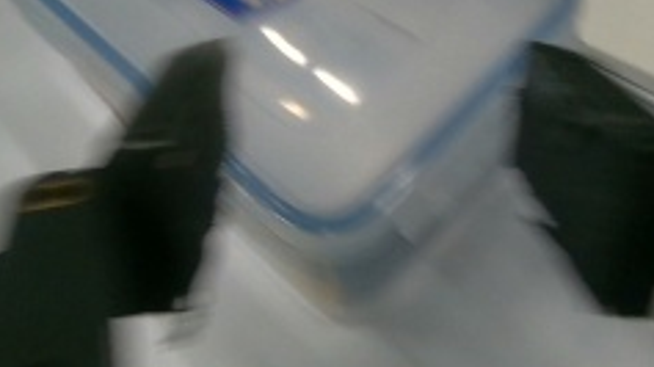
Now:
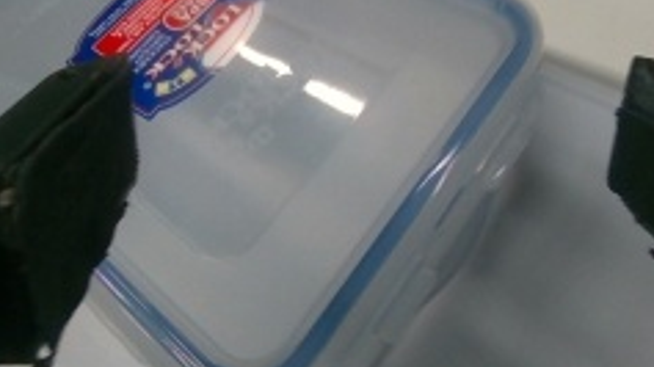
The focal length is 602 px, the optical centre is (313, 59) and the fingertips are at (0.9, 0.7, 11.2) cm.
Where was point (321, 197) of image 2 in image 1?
[392, 98]
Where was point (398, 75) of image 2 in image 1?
[460, 16]
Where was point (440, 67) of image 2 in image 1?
[494, 13]
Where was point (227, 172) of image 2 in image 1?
[314, 72]
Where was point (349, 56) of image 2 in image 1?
out of view
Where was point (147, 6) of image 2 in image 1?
out of view
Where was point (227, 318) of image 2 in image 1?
[306, 180]
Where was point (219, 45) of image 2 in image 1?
out of view
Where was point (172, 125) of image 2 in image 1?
[267, 32]
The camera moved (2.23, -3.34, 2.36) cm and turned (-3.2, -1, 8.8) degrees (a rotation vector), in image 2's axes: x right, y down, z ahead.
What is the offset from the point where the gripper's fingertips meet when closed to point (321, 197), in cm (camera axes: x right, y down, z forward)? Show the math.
In image 1: (392, 98)
Lens distortion: small
Corrected for the turn = (392, 98) rotated by (3.2, 1, -8.8) degrees = (405, 51)
Parallax in y = 51 − 197 = -146 px
Pixels from centre = 51 − 59 = -8 px
Depth = (focal length × move down − pixels from centre × move ahead) / parallax = (602 × (-3.34) − (-8) × 2.36) / (-146) = (-2010.68 − (-18.88)) / (-146) = -1991.8 / (-146) = 13.6 cm
Right of the camera = (x − centre x) × depth / focal length = (321 − 313) × 13.6 / 602 = 0.2 cm
Down from the camera = (y − centre y) × depth / focal length = (197 − 59) × 13.6 / 602 = 3.1 cm
From the fingertips = (right, down, depth) − fingertips = (0.2, 3.1, 13.6) − (0.9, 0.7, 11.2) = (-0.7, 2.4, 2.4) cm
Between the fingers? no
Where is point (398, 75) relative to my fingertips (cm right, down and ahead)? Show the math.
In image 1: (460, 16)
Lens distortion: small
Corrected for the turn = (460, 16) rotated by (3.2, 1, -8.8) degrees = (461, -41)
Parallax in y = -41 − 75 = -116 px
Pixels from centre = -41 − 59 = -100 px
Depth = (focal length × move down − pixels from centre × move ahead) / parallax = (602 × (-3.34) − (-100) × 2.36) / (-116) = (-2010.68 − (-236)) / (-116) = -1774.68 / (-116) = 15.3 cm
Right of the camera = (x − centre x) × depth / focal length = (398 − 313) × 15.3 / 602 = 2.2 cm
Down from the camera = (y − centre y) × depth / focal length = (75 − 59) × 15.3 / 602 = 0.4 cm
From the fingertips = (right, down, depth) − fingertips = (2.2, 0.4, 15.3) − (0.9, 0.7, 11.2) = (1.3, -0.3, 4.1) cm
Between the fingers? no
